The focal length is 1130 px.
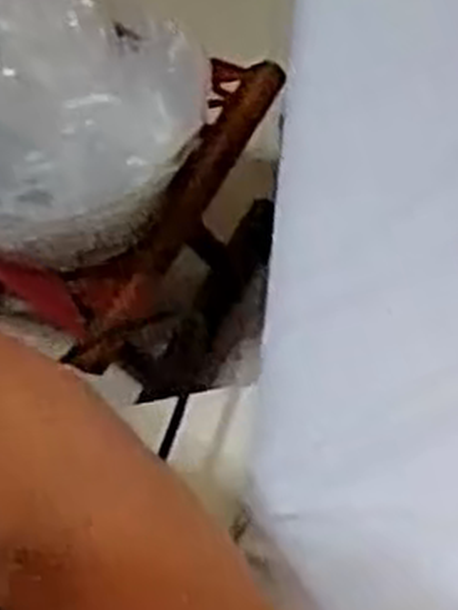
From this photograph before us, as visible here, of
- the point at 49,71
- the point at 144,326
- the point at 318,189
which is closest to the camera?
the point at 318,189

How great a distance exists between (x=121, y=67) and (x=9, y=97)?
8.4 cm

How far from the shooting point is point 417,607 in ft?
1.643

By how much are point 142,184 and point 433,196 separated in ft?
0.715

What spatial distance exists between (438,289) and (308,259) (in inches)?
2.93

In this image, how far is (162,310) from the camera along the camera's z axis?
906mm

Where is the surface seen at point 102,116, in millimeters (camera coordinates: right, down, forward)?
(-84, -126, 762)

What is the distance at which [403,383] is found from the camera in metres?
0.564

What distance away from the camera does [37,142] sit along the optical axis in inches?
30.26

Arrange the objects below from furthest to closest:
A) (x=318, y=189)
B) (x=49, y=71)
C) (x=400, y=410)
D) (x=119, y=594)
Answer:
(x=49, y=71) > (x=318, y=189) > (x=400, y=410) > (x=119, y=594)

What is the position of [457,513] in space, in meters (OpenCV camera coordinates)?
(0.107, 0.098, 0.518)

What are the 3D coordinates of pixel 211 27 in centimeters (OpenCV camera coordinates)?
(-1.6, -26.5, 109.4)

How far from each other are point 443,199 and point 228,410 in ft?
0.546

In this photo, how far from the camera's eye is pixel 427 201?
2.019 feet

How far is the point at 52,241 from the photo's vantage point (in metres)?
0.805

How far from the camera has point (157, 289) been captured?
0.890 meters

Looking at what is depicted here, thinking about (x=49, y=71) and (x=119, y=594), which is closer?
(x=119, y=594)

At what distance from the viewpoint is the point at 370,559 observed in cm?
51.1

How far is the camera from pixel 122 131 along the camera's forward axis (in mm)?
760

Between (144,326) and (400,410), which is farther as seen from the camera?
(144,326)

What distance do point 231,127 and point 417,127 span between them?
27.2 cm
